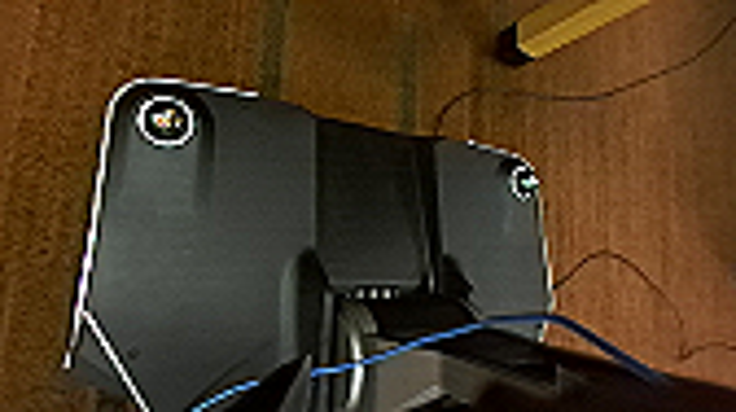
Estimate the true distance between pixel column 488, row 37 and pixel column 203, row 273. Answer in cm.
About 99.5cm
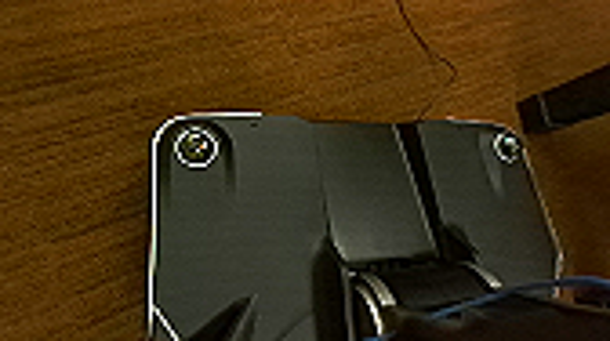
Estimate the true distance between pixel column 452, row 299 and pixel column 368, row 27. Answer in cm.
About 76.5cm
